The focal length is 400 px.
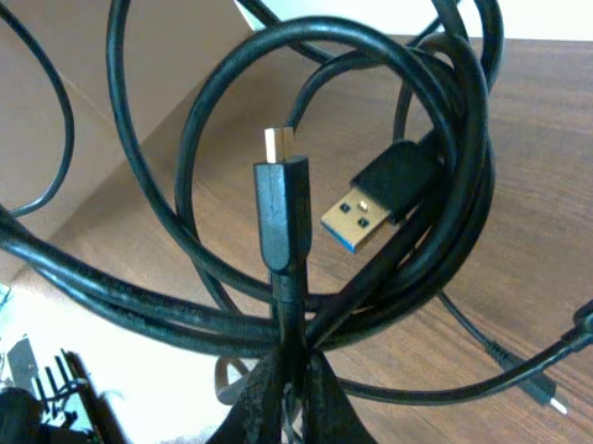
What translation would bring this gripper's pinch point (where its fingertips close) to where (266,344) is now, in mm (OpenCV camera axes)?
(-8, -2, 11)

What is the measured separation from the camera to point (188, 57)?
93.8 centimetres

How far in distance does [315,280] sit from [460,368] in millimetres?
187

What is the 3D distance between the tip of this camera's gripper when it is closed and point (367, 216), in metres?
0.044

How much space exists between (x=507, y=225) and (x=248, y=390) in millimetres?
409

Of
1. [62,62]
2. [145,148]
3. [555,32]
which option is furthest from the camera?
[145,148]

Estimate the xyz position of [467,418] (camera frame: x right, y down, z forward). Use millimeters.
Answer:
(142, 164, 330)

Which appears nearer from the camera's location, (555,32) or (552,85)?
(552,85)

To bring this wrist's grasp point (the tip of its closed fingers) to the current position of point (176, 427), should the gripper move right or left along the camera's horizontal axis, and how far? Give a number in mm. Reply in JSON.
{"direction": "left", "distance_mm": 138}

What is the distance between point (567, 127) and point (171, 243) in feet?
1.874

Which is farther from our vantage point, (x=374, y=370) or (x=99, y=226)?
(x=99, y=226)

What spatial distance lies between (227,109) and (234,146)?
0.448 ft

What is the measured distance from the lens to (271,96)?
782mm

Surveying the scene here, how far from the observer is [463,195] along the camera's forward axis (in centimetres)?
10.4

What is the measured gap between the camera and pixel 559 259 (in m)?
0.368

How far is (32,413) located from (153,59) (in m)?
0.744

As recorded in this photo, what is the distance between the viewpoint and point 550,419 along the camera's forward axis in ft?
1.000

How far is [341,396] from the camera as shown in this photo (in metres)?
0.069

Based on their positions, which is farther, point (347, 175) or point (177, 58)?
point (177, 58)

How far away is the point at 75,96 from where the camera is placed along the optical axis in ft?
2.682

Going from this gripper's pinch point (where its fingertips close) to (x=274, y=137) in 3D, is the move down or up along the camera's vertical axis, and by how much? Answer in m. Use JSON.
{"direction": "up", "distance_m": 0.055}

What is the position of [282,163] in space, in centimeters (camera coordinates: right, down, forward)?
(-0.3, -1.4, 9.4)

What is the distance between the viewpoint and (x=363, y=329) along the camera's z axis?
112 mm

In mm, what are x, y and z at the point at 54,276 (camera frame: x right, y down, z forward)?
(-54, 12, 89)

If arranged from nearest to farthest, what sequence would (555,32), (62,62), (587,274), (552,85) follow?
(587,274) < (552,85) < (555,32) < (62,62)

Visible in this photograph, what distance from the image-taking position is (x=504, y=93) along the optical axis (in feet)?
1.685

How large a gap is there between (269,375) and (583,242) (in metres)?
0.397
